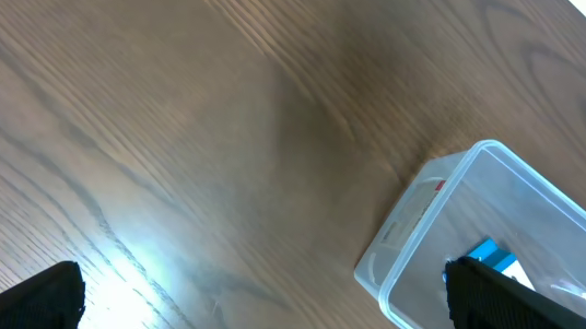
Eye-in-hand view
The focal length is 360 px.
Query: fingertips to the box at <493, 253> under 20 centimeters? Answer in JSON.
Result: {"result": false}
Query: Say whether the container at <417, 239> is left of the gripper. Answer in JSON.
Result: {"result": false}
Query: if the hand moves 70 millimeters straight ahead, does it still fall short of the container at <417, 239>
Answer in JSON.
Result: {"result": true}
